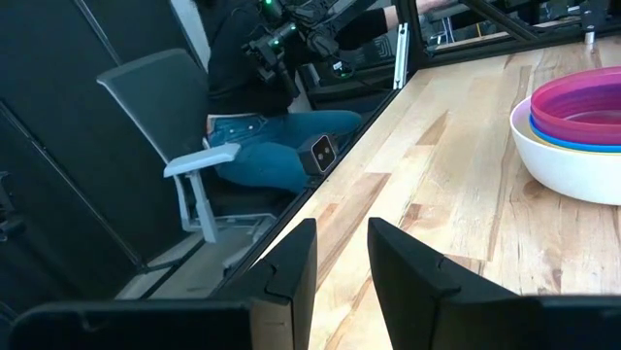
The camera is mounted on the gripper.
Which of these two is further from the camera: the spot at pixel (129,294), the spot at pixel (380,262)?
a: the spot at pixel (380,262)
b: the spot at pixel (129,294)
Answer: b
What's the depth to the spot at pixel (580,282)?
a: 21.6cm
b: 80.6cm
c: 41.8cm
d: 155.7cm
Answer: a
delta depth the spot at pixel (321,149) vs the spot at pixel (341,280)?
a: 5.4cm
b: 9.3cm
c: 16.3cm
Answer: c
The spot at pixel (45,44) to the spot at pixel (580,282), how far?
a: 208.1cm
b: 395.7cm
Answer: a
